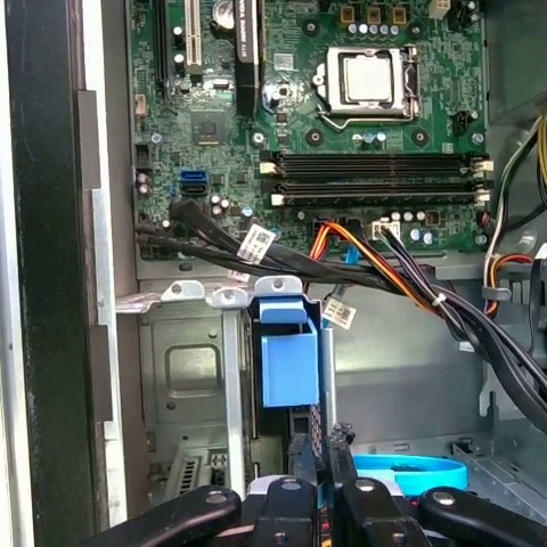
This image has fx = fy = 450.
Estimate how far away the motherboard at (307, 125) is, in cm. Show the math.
Physical size ≈ 24.5 cm
Opposite edges: (133, 125), (484, 125)
Size in pixels = 484 − 133 = 351 px
Distance from the camera = focal length × physical size / size in pixels = 450 × 24.5 / 351 = 31.4 cm
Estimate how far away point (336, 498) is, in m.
0.114
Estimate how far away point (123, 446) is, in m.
0.152
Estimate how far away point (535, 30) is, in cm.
28.1
